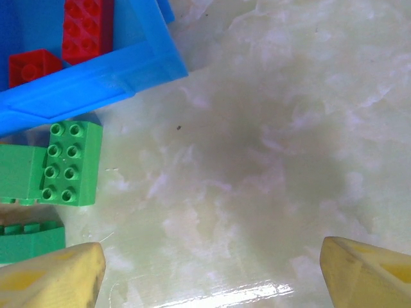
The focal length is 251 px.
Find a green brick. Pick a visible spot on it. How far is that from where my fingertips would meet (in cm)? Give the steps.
Where the fingertips would meet: at (212, 252), depth ≈ 9.3 cm
Green brick: at (67, 164), depth ≈ 18.4 cm
Ahead = object depth - fingertip depth = 18.4 - 9.3 = 9.1 cm
Right of the fingertips ≈ -10.5 cm
Down from the fingertips ≈ -2.9 cm
Total distance = √(ahead² + right² + down²) = √(9.1² + (-10.5)² + (-2.9)²) = 14.2 cm
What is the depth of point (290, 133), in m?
0.181
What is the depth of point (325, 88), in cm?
18.0
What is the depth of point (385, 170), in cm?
16.8
